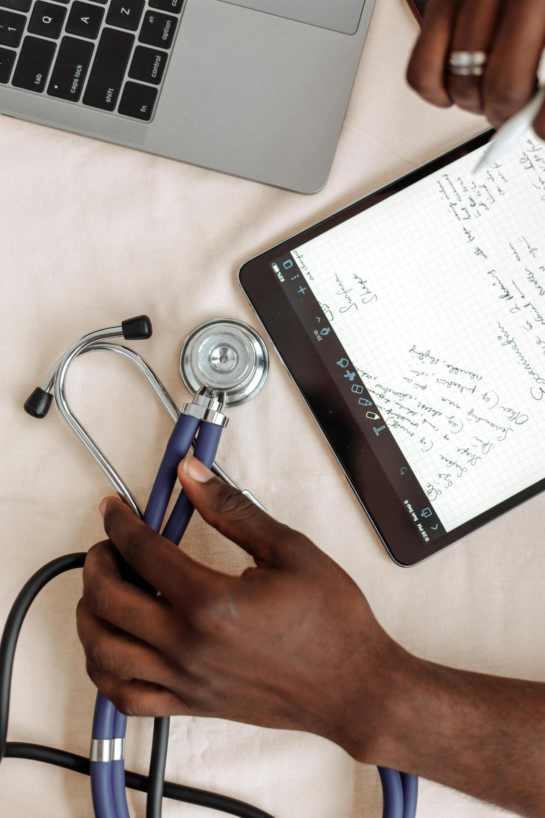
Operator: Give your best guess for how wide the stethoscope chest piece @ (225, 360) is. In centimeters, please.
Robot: Around 4.3 cm
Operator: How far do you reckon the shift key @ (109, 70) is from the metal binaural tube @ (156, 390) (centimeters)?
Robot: Around 15.7 cm
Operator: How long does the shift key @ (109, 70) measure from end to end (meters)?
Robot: Around 0.038 m
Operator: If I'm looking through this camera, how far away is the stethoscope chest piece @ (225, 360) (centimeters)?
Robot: Around 40.2 cm
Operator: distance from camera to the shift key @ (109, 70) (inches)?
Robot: Around 15.8 in
